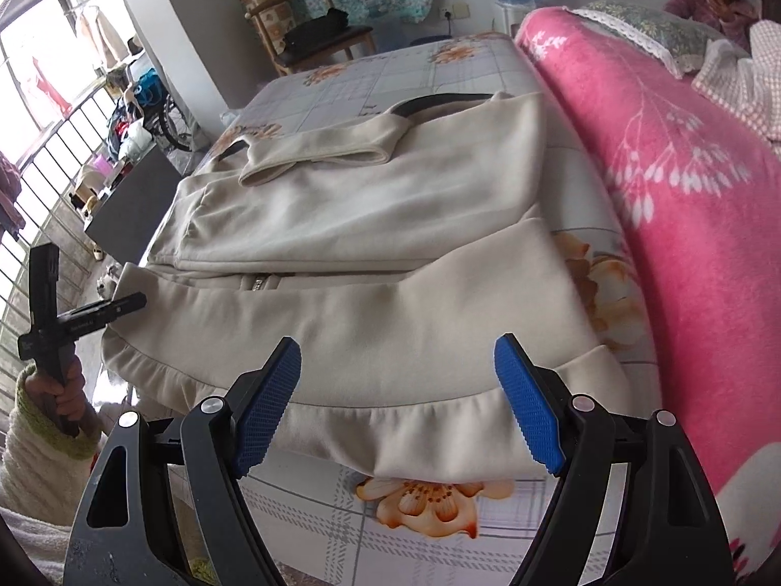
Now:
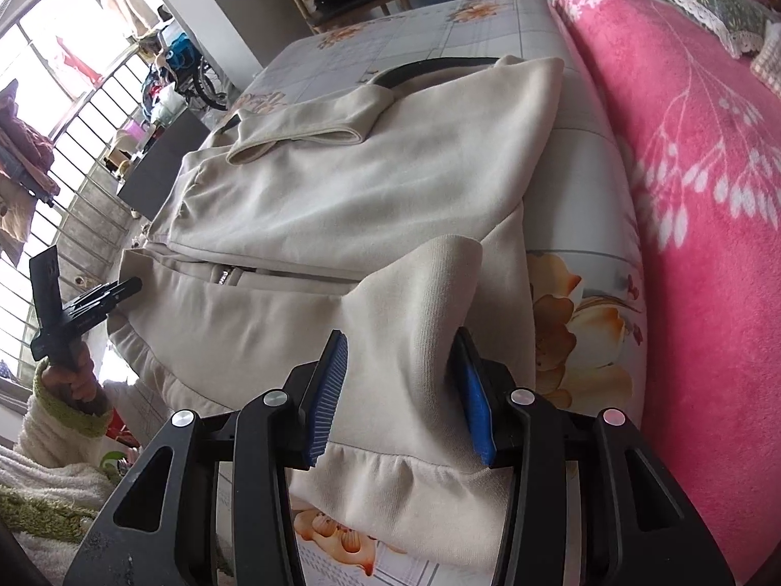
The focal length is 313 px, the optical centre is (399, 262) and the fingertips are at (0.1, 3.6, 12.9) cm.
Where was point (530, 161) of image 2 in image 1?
[536, 170]
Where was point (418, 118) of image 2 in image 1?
[436, 141]
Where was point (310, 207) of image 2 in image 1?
[351, 214]
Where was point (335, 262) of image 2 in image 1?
[395, 253]
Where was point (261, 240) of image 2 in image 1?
[307, 244]
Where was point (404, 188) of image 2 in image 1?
[442, 193]
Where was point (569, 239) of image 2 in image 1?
[574, 221]
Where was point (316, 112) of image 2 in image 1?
[336, 137]
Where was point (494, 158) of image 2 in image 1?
[509, 169]
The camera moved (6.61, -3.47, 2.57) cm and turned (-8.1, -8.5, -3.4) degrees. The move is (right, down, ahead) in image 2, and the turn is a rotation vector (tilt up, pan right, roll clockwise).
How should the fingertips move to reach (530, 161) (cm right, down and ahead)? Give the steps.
Same point in image 1: (536, 170)
Lens distortion: too large to triangulate
Depth by eye ~ 16.1 cm
Right of the camera ~ 7.4 cm
Down from the camera ~ -5.7 cm
From the fingertips = (right, down, depth) - fingertips = (7.4, -5.7, 16.1) - (0.1, 3.6, 12.9) = (7.3, -9.3, 3.2) cm
Is that point where the fingertips would close? no
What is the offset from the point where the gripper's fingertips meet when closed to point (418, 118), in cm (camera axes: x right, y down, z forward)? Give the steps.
Same point in image 1: (436, 141)
Lens distortion: small
Corrected for the turn = (436, 141) rotated by (8.1, 8.5, 3.4) degrees = (498, 86)
Parallax in x = 498 - 418 = 80 px
Pixels from centre = 498 - 399 = 99 px
Depth = (focal length * move right - pixels from centre * move ahead) / parallax = (313 * 6.61 - 99 * 2.57) / 80 = (2068.93 - 254.43) / 80 = 1814.5 / 80 = 22.7 cm
Right of the camera ~ 1.4 cm
Down from the camera ~ -11.3 cm
From the fingertips = (right, down, depth) - fingertips = (1.4, -11.3, 22.7) - (0.1, 3.6, 12.9) = (1.3, -14.9, 9.8) cm
Is that point where the fingertips would close? no
